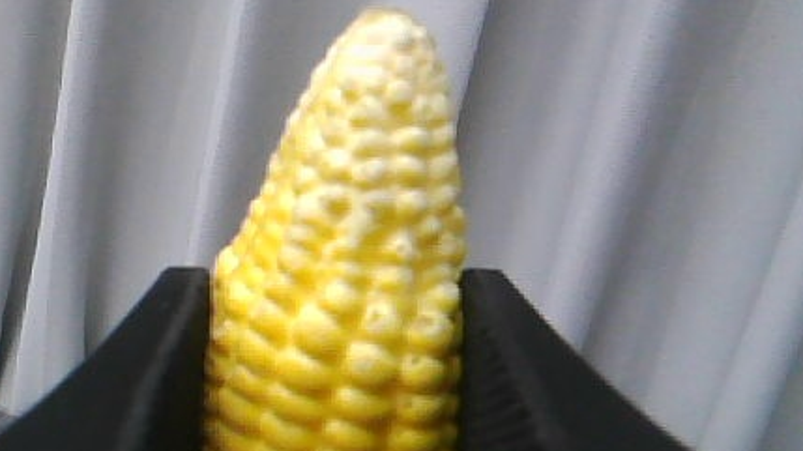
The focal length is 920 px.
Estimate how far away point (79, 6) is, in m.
0.69
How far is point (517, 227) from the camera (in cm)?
69.5
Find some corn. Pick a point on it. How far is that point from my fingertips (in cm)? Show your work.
Where the fingertips would meet: pixel (336, 333), depth ≈ 12.0 cm
Corn: pixel (334, 367), depth ≈ 10.4 cm
Ahead = object depth - fingertip depth = 10.4 - 12.0 = -1.6 cm
Right of the fingertips ≈ 0.0 cm
Down from the fingertips ≈ 0.0 cm
Straight-line distance = sqrt(ahead^2 + right^2 + down^2) = sqrt((-1.6)^2 + 0.0^2 + 0.0^2) = 1.6 cm
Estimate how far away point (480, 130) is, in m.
0.68
